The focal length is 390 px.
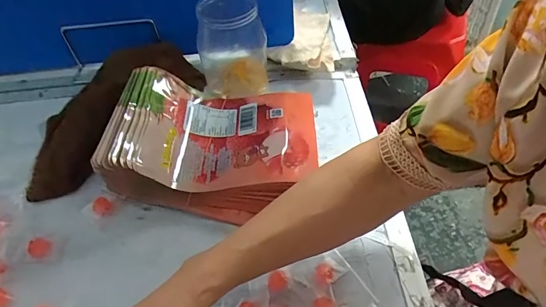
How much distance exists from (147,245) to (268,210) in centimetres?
17.2

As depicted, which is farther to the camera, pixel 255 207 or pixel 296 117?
pixel 296 117

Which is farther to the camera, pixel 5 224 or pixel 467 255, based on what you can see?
pixel 467 255

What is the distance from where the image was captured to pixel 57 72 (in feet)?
2.148

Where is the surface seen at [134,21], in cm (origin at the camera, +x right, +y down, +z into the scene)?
(-21.3, -20.2, 59.4)

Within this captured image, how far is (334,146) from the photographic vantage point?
51.7 cm

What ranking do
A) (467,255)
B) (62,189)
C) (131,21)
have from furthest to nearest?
1. (467,255)
2. (131,21)
3. (62,189)

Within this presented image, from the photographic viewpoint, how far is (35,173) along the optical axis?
0.505 meters

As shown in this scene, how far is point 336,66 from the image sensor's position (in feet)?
2.063

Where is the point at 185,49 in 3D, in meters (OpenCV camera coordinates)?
(-0.154, -0.183, 0.685)

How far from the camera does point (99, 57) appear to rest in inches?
27.47

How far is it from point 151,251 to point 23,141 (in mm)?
285

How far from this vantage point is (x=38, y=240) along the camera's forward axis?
1.443 ft

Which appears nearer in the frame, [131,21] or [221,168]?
[221,168]

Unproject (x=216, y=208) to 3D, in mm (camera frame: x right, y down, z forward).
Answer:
(-67, 65, 455)

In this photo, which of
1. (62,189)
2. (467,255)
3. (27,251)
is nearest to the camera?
(27,251)

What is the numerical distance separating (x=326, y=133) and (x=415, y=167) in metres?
0.221

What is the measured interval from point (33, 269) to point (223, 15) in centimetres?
41.3

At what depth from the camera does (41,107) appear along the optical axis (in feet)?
1.993

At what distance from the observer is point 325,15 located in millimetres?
704

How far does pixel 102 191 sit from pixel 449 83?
15.83 inches

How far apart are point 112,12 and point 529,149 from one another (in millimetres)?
545

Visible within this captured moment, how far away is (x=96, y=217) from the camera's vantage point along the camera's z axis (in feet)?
1.508
